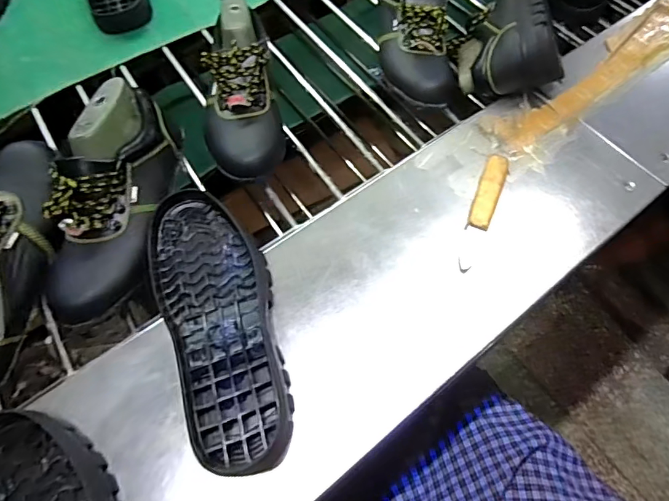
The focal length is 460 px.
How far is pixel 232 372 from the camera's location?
47.6cm

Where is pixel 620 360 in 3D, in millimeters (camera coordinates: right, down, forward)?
(729, 275, 1123)

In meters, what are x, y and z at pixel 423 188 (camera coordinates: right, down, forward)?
(0.114, -0.079, 0.560)

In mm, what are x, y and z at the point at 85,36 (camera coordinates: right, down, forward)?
(-402, -356, 774)

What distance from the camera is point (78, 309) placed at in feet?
1.70

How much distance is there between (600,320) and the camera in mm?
1152

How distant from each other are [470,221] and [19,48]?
30.39 inches

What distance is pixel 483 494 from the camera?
53.5cm

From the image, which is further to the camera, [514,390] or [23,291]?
[514,390]

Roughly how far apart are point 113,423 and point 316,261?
0.794 ft

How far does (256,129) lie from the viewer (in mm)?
600

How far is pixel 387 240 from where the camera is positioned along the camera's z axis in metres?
0.54

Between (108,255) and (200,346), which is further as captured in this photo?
(108,255)

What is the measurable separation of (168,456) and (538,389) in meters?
0.91

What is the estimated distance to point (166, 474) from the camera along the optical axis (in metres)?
0.47

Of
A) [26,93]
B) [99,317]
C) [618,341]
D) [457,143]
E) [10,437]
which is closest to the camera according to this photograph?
[10,437]

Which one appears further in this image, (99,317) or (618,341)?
(618,341)

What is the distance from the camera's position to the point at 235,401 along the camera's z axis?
46.3 cm

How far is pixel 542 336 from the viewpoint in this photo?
115.0 cm

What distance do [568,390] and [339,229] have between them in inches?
34.73

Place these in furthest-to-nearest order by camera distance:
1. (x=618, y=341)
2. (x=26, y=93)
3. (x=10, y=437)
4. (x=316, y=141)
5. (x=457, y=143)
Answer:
(x=618, y=341), (x=316, y=141), (x=26, y=93), (x=457, y=143), (x=10, y=437)

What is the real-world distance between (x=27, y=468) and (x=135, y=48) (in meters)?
0.59

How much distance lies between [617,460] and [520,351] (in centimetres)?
30.5
